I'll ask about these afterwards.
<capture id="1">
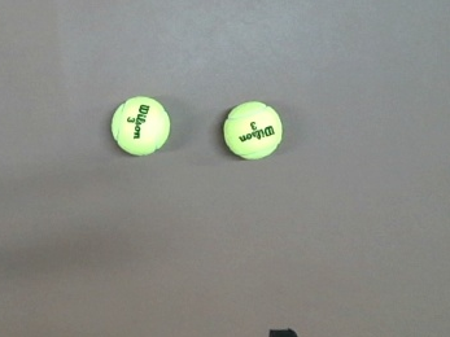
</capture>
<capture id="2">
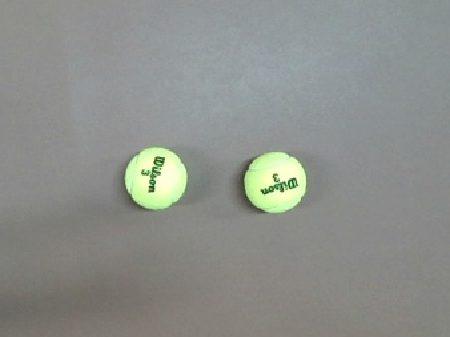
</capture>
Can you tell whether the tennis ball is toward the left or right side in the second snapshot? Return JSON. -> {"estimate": "left"}
